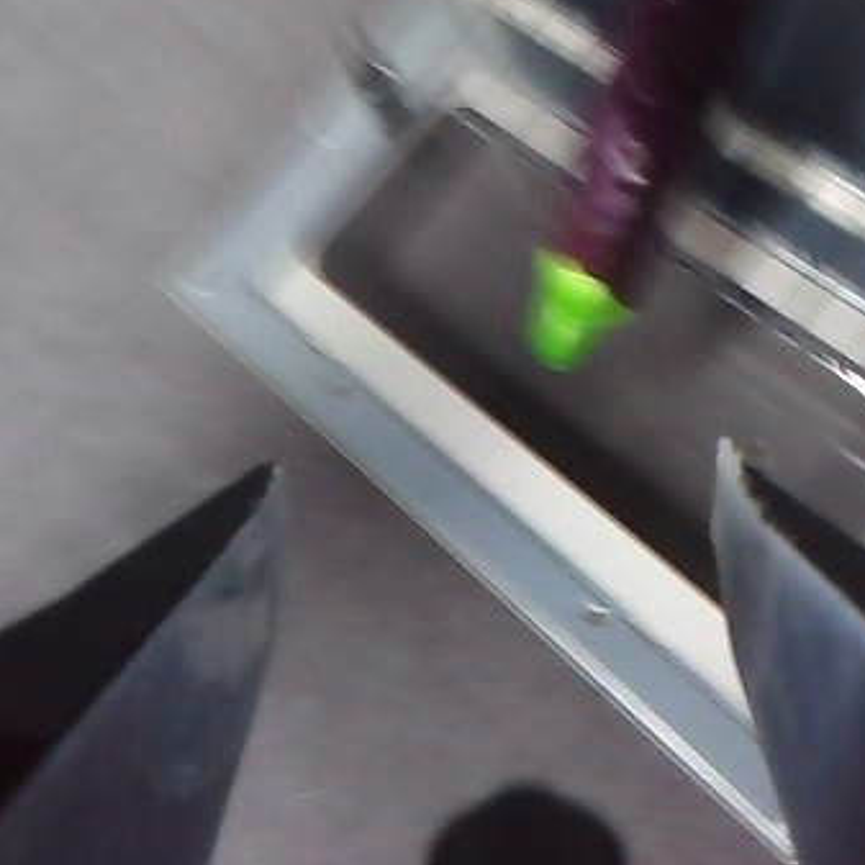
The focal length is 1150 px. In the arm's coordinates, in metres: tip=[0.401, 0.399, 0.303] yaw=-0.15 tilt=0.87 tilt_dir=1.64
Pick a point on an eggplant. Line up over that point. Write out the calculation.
Eggplant: at (635, 132)
Going straight down, the gripper lands at: (702, 712)
Offset right in the picture ≈ -0.002 m
Offset up in the picture ≈ 0.153 m
Picture right, in the arm's axes = (cos(yaw), sin(yaw)) = (cos(-0.15), sin(-0.15)) = (0.989, -0.149)
Picture up, in the arm's axes = (-sin(yaw), cos(yaw)) = (0.149, 0.989)
Move = offset right × picture right + offset up × picture up = -0.002 × (0.989, -0.149) + 0.153 × (0.149, 0.989) = (0.021, 0.152) m
Goal = tip + move = (0.401, 0.399) + (0.021, 0.152) = (0.422, 0.551) m
Distance to move = √(0.021² + 0.152²) = 0.153 m
Lined up to begin with (within 0.02 m)? 0.153 ≥ 0.02, so no
